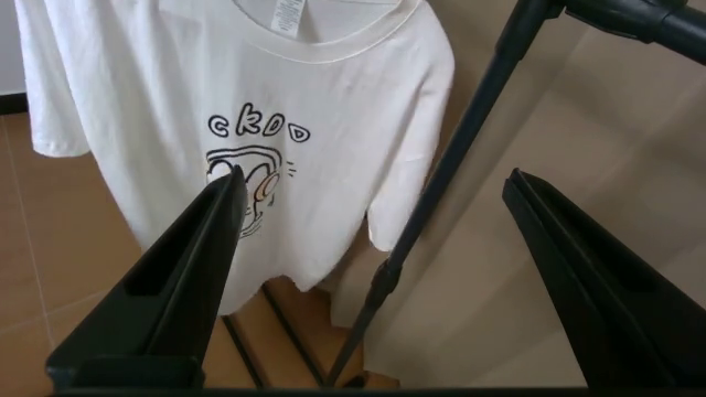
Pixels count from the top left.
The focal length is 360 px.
[request] Please report the distance between the lens and point x=285, y=330. In inches, please. Use a full sentence.
[reply] Point x=285, y=330 is at a depth of 45.0 in.
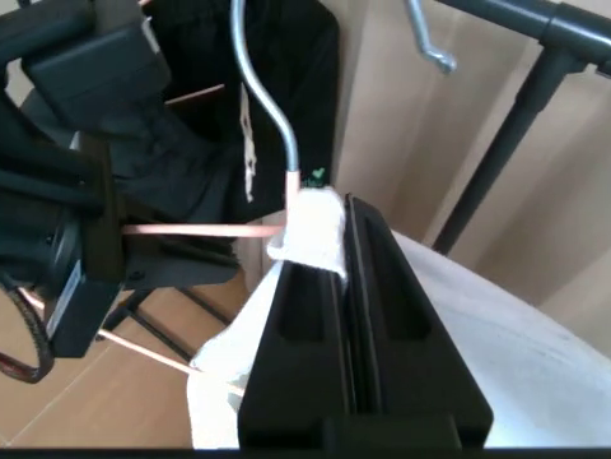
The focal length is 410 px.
[request] Please report the distance between the lens and point x=101, y=374. In inches, please. Use a full sentence.
[reply] Point x=101, y=374 is at a depth of 46.5 in.
